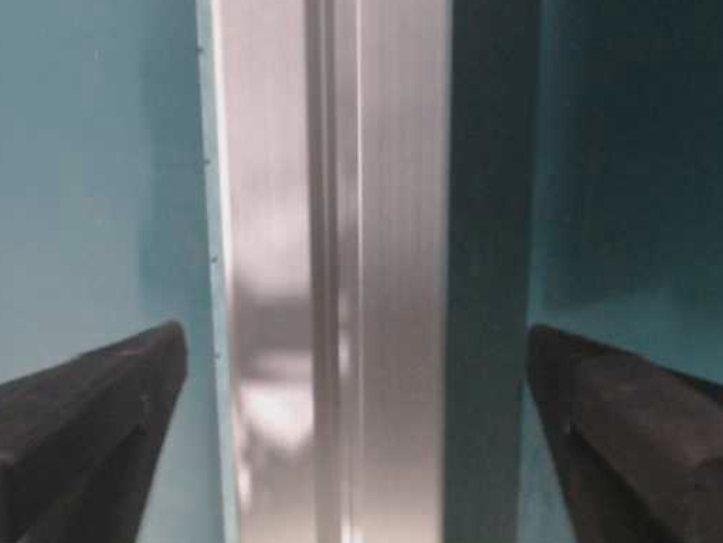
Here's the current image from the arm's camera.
the depth at the surface at (219,417)?
A. 13 centimeters
B. 19 centimeters
B
Find the distance between the surface at (526,450) and the camera.
A. 19 centimeters
B. 12 centimeters
C. 30 centimeters
A
Depth of the surface at (119,12) from the viewer?
A. 17 centimeters
B. 32 centimeters
C. 8 centimeters
A
The surface at (526,450) to the surface at (142,56), how far?
A. 11 centimeters
B. 5 centimeters
A
What's the range from the camera to the surface at (664,268)?
A. 39 centimeters
B. 84 centimeters
C. 18 centimeters
C
Estimate the camera's range to the surface at (142,56).
A. 5 centimeters
B. 10 centimeters
C. 29 centimeters
D. 17 centimeters
D
Estimate how far from the lens the surface at (689,221) is.
A. 11 centimeters
B. 18 centimeters
B
